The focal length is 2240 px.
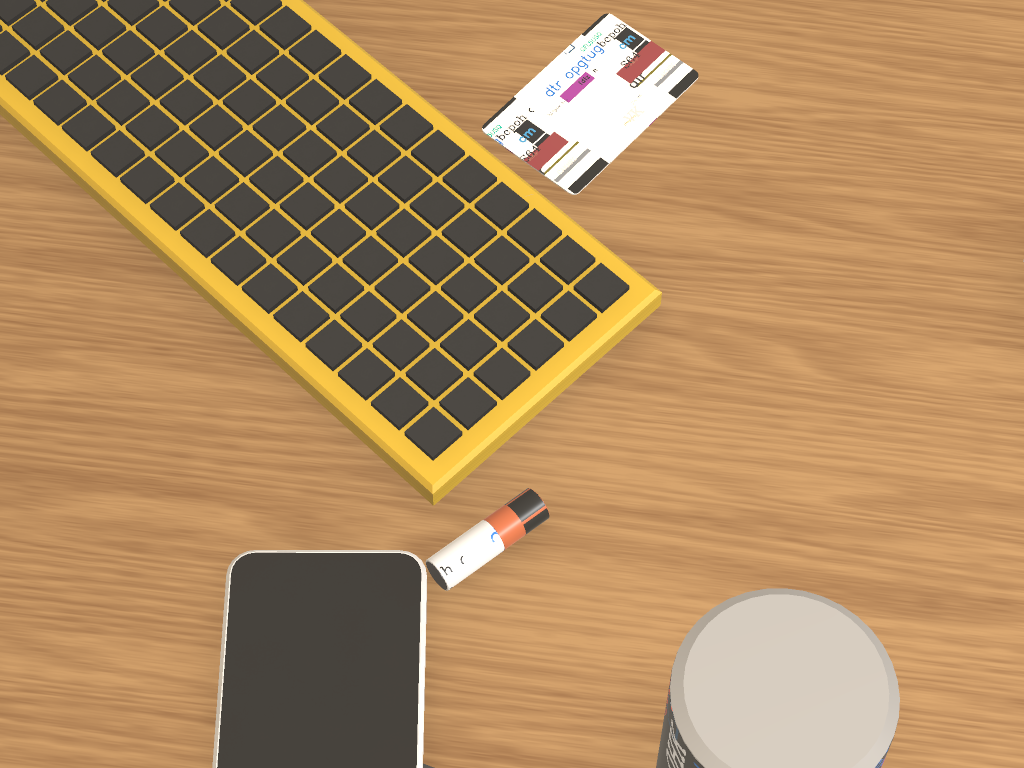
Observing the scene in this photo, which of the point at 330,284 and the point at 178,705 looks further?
the point at 330,284

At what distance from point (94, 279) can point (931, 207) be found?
1.155ft

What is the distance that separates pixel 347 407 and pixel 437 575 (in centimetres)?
7.9

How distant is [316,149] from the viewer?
3.086ft

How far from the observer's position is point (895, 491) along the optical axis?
879 millimetres

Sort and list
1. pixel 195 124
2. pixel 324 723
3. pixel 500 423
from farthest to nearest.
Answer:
1. pixel 195 124
2. pixel 500 423
3. pixel 324 723

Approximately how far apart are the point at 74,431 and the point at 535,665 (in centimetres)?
20.9

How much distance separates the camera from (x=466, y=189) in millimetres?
930

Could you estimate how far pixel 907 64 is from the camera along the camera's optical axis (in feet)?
3.231

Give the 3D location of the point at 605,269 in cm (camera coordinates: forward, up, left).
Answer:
(91.1, 4.7, -3.8)

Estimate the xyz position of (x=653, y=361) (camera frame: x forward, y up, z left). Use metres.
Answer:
(0.909, 0.009, -0.057)

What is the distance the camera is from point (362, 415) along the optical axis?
2.887 feet

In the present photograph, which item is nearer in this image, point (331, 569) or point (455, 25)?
point (331, 569)

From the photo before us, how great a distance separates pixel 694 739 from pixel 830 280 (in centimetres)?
27.7

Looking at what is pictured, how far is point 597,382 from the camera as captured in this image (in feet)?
2.965

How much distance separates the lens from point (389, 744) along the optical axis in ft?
2.681

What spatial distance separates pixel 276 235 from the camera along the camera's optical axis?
0.919 meters
